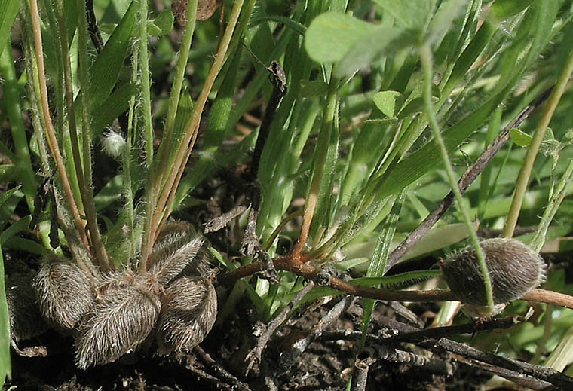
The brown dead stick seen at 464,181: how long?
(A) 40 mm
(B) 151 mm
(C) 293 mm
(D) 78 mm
A
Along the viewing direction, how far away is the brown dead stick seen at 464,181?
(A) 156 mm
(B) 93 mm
A
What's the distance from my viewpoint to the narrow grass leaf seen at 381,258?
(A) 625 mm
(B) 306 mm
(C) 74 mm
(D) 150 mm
D
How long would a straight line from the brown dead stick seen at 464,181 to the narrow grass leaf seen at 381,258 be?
19 mm
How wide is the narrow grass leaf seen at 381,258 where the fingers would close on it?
2 mm
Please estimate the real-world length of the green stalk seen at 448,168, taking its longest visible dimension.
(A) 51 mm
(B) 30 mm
B
